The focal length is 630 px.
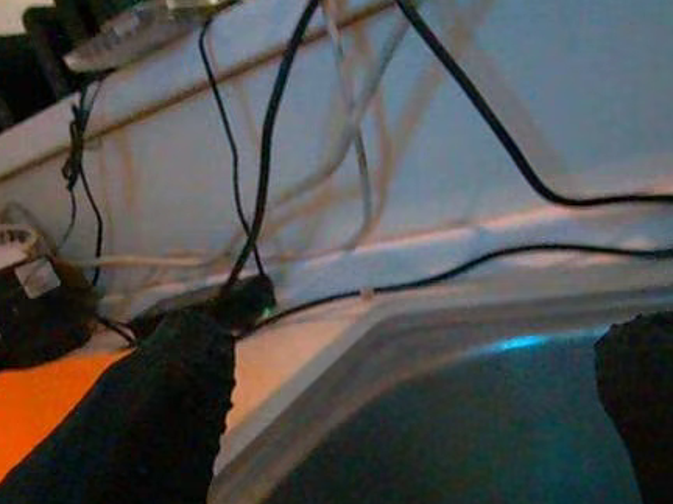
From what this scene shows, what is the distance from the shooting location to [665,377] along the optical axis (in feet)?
0.27

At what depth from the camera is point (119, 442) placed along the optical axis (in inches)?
2.71

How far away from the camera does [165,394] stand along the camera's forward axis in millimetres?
78

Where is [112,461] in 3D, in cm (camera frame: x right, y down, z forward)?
(-2.4, 2.2, 6.6)

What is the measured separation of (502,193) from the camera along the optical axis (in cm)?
43.7

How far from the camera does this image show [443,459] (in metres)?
0.35

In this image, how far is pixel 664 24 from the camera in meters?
0.34

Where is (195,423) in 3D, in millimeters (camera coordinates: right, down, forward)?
(-19, 23, 84)

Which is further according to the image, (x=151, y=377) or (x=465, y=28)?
(x=465, y=28)

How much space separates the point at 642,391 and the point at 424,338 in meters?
0.31

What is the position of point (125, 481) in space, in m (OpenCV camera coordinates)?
(-0.023, 0.025, 0.066)

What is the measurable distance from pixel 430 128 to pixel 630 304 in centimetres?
19.0

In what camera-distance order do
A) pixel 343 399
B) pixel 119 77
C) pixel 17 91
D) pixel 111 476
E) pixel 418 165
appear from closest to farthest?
pixel 111 476 → pixel 343 399 → pixel 418 165 → pixel 119 77 → pixel 17 91

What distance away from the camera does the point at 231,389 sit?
97 millimetres

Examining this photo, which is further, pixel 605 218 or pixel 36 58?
pixel 36 58

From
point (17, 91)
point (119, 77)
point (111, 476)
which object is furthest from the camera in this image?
point (17, 91)

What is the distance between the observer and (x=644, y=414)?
82 millimetres

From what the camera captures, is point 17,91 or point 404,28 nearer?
point 404,28

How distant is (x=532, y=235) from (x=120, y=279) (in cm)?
45.8

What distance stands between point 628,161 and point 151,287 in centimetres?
48.6

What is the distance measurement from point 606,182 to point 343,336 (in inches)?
8.12

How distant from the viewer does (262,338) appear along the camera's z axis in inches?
19.81
